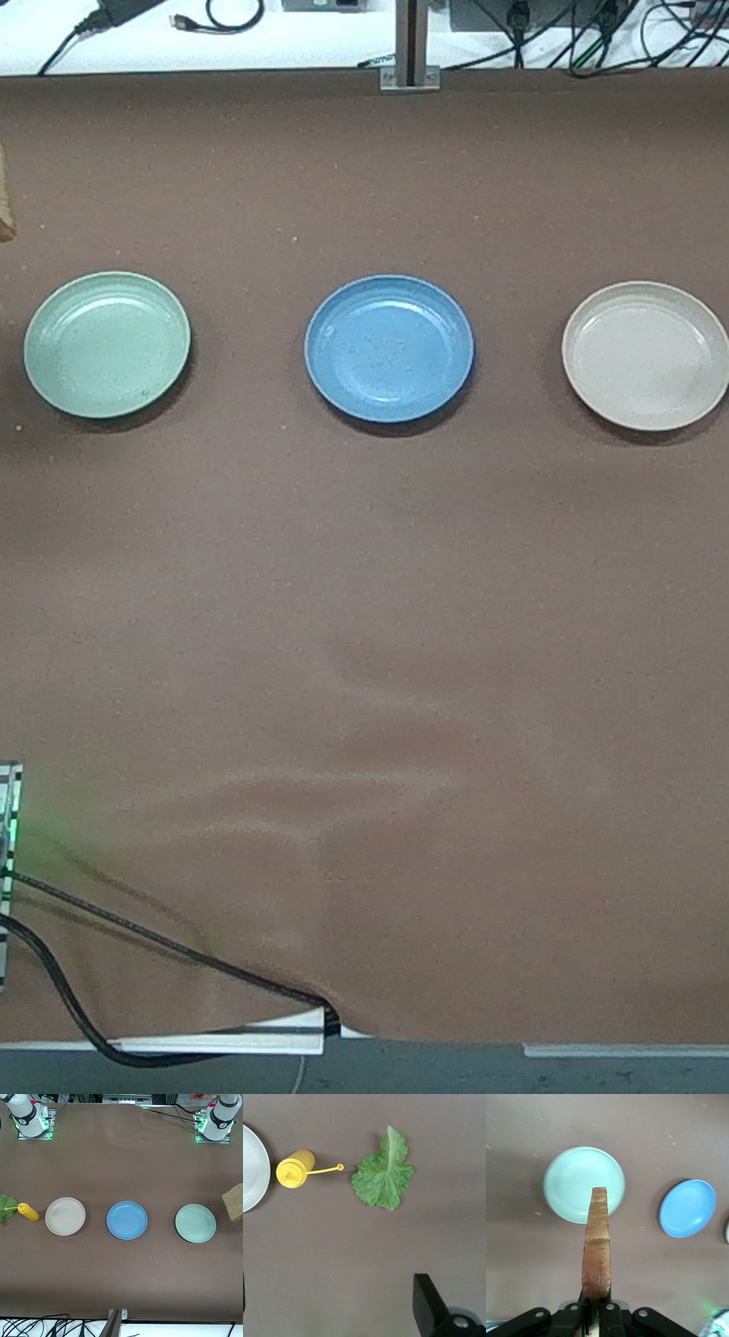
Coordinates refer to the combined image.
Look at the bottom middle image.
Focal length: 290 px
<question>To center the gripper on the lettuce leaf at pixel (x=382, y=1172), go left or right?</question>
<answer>Right</answer>
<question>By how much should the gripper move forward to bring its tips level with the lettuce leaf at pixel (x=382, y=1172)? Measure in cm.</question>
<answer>Approximately 41.3 centimeters</answer>
